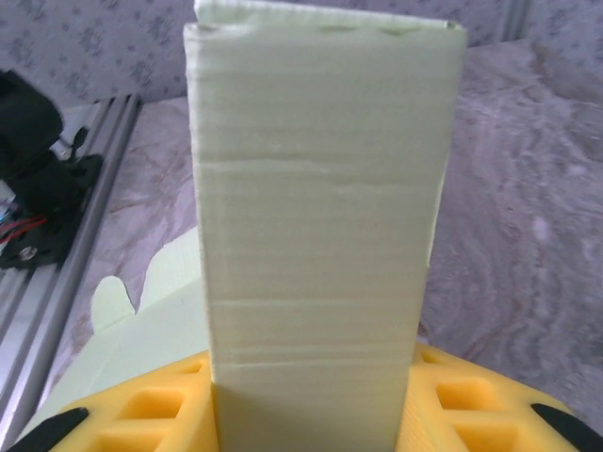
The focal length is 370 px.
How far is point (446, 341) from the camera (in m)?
0.283
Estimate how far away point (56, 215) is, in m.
0.430
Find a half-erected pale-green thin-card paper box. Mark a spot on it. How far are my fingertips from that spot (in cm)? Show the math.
Where the fingertips would meet: at (306, 365), depth ≈ 9.3 cm
Half-erected pale-green thin-card paper box: at (323, 105), depth ≈ 5.3 cm
Forward = object depth - fingertip depth = 5.3 - 9.3 = -4.0 cm
Right of the fingertips ≈ 0.2 cm
Down from the fingertips ≈ -5.3 cm
Distance = √(forward² + right² + down²) = √((-4.0)² + 0.2² + (-5.3)²) = 6.6 cm
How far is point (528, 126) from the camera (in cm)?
47.2
